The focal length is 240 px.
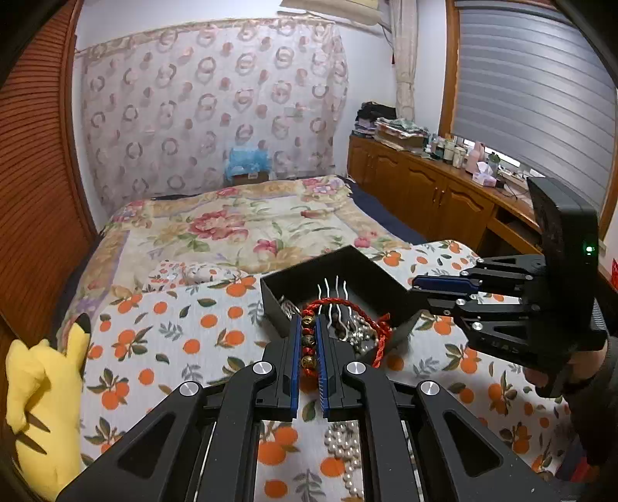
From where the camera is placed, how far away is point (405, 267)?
36.2 centimetres

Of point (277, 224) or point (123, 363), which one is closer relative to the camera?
point (123, 363)

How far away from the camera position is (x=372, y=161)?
6.100 ft

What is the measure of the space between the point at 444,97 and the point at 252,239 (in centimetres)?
186.4

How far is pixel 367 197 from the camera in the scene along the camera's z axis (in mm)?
1313

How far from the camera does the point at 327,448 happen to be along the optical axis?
0.530 feet

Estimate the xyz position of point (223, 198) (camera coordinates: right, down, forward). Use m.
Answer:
(-0.464, -0.351, 1.194)

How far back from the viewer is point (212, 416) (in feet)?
0.210

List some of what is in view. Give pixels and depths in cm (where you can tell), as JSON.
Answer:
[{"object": "orange-print cloth", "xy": [185, 332], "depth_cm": 24.5}, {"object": "yellow plush toy", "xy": [43, 406]}, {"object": "wooden cabinet", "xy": [437, 189], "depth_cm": 131.7}, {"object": "floral bed quilt", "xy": [240, 220], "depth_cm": 102.7}, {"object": "open black box", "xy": [400, 326], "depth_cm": 20.5}, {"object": "pearl necklace", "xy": [344, 448]}]

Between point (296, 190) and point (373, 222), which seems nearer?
point (373, 222)

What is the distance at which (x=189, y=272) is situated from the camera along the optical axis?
0.697 m

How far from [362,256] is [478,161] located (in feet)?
4.882

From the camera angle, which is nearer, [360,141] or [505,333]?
[505,333]

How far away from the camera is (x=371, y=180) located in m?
1.941

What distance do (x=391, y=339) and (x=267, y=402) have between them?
175 millimetres

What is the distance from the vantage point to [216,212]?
3.575ft

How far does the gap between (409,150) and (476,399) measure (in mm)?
1763

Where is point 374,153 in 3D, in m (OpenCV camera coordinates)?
(0.560, -0.932, 1.808)
